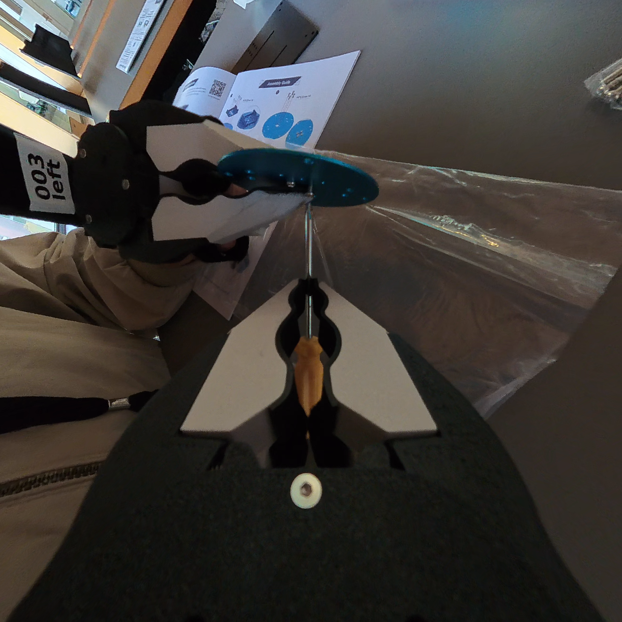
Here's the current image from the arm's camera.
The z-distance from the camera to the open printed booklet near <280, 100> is 30.1 cm.
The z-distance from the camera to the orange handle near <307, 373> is 14.7 cm.
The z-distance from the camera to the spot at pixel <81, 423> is 18.9 cm.
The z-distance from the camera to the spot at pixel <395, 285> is 17.6 cm.
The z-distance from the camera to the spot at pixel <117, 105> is 77.0 cm.
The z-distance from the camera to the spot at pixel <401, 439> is 6.3 cm.
